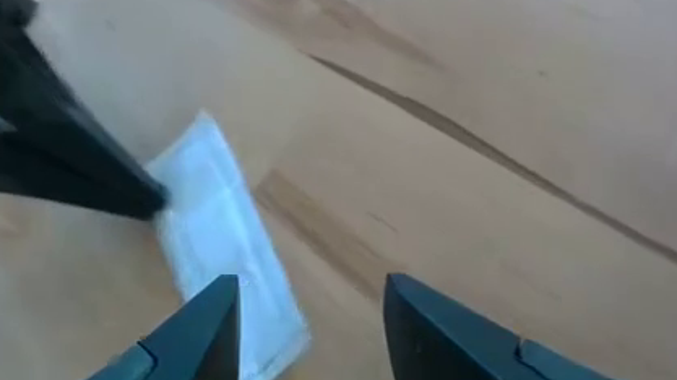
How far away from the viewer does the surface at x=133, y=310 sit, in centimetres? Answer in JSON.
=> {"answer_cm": 15.8}
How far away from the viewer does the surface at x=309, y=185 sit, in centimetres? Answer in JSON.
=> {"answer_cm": 14.6}
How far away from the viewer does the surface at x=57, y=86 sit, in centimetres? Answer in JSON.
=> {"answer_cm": 15.1}
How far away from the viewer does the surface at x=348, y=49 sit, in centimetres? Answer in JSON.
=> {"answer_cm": 15.6}
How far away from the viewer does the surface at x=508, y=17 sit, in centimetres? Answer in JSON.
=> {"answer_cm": 13.8}
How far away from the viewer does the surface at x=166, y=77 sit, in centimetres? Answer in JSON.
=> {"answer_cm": 18.5}
